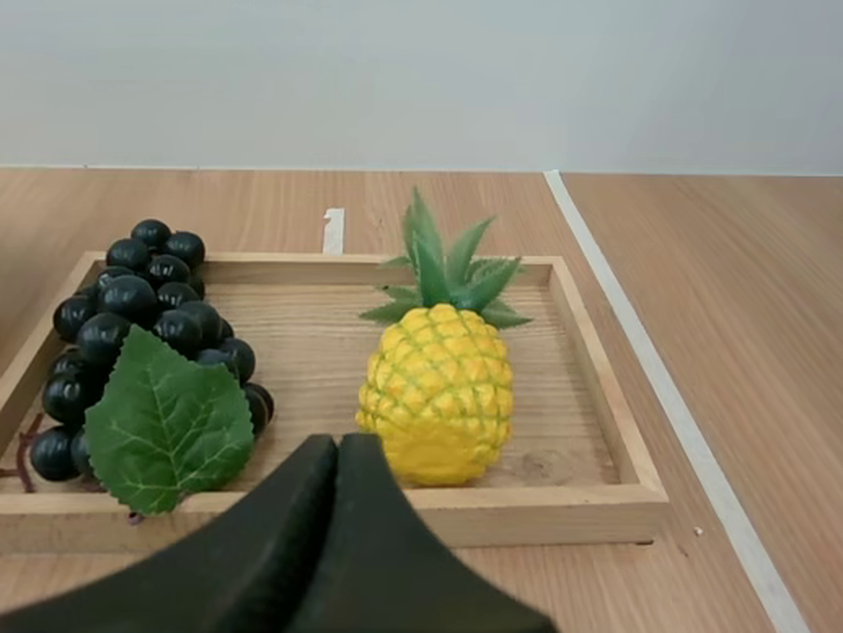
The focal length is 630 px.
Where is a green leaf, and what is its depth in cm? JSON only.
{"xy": [170, 420], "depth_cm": 21.5}
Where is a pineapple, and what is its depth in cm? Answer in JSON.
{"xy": [436, 389], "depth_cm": 21.8}
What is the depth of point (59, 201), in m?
0.426
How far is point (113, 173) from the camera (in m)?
0.462
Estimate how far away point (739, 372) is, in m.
0.319
